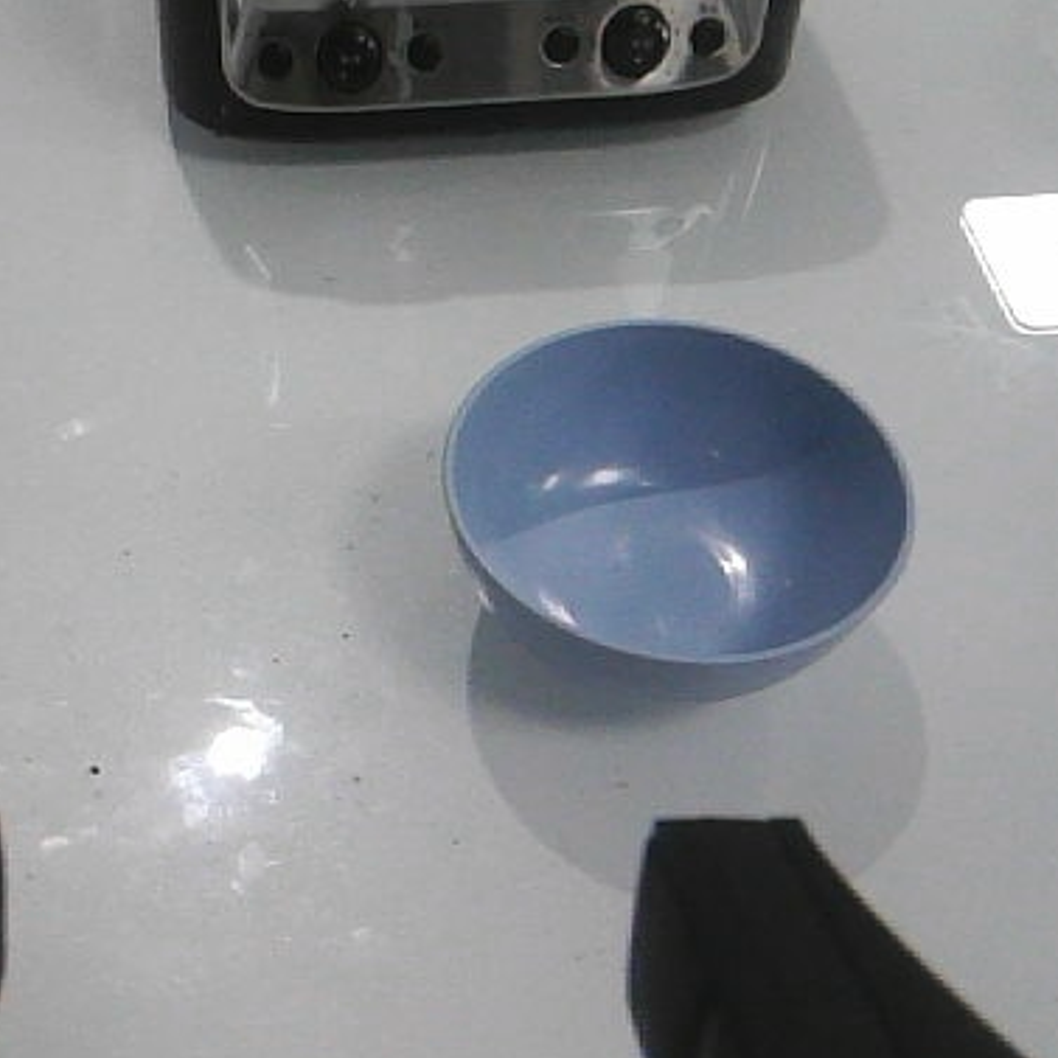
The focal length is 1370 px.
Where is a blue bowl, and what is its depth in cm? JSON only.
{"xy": [683, 514], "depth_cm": 45.9}
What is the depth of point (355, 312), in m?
0.531
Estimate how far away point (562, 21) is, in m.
0.550
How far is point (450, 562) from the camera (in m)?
0.456
